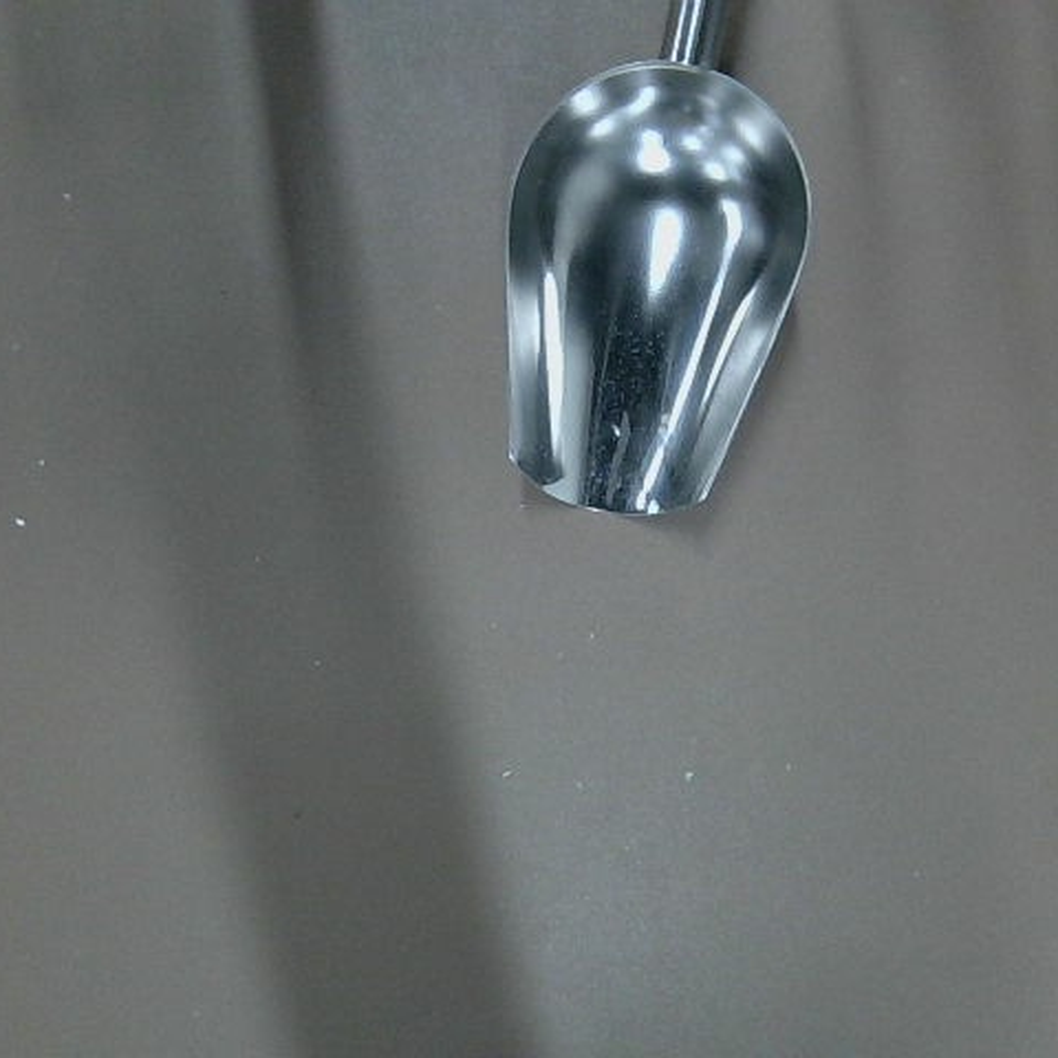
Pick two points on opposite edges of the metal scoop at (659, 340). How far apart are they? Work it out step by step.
True size ≈ 14.4 cm
Opposite edges: (659, 60), (659, 512)
Size in the image = 512 − 60 = 452 px
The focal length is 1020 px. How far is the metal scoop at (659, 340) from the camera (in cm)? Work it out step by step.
Distance = focal length × true size / size in the image = 1020 × 14.4 / 452 = 32.5 cm
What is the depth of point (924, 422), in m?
0.365
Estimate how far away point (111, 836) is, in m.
0.377
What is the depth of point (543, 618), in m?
0.371
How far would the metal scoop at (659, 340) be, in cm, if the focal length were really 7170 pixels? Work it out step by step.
Distance = focal length × true size / size in the image = 7170 × 14.4 / 452 = 228.4 cm
